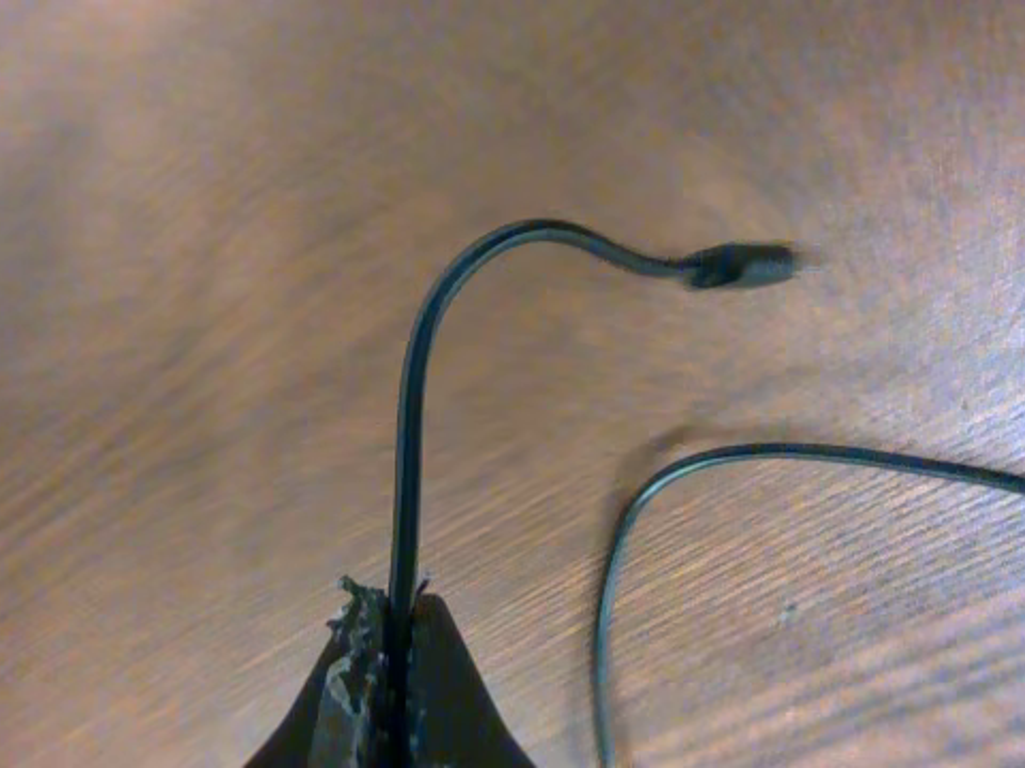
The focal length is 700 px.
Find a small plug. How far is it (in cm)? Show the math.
Location: (735, 265)
Endpoints: (694, 267), (794, 263)
Span in pixels = sqrt((794 - 694)^2 + (267 - 263)^2) = 100 px
Real span ≈ 2.2 cm
Distance from the camera = focal length * real span / span in pixels = 700 * 2.2 / 100 = 15.4 cm
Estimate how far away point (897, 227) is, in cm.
15.2
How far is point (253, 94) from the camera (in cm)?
19.2
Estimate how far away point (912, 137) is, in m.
0.151
